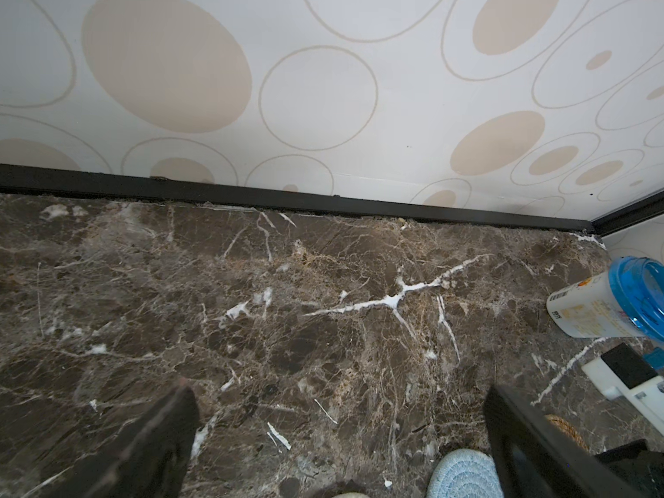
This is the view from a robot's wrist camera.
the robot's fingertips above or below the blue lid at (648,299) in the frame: Below.
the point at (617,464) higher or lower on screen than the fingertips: Lower.
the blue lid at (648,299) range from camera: 32.3 cm.
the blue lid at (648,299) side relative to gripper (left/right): Right.
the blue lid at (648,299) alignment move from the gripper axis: Right by 34.1 cm, down by 11.6 cm.
